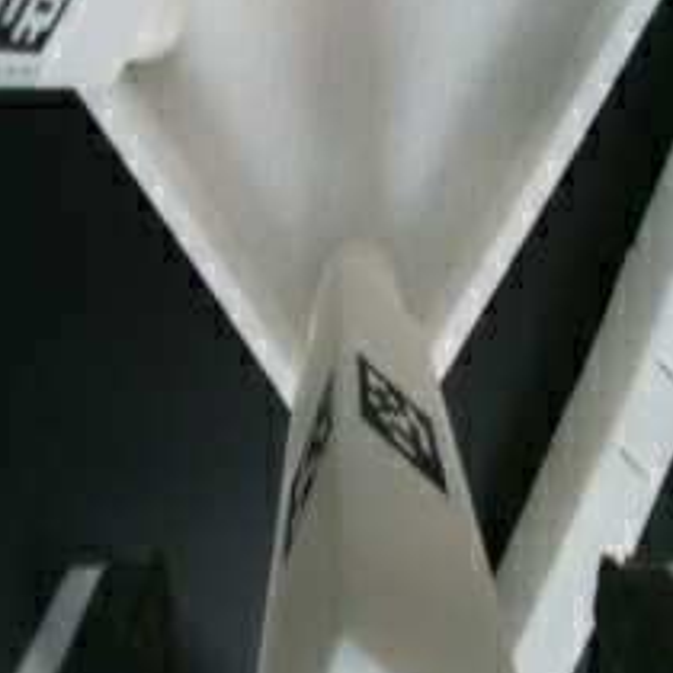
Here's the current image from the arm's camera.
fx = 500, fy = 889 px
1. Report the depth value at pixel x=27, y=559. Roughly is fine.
223 mm
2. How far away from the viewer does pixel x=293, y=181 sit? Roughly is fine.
189 mm
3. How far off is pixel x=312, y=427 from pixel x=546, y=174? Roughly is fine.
92 mm
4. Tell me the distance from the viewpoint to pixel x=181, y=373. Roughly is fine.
206 mm
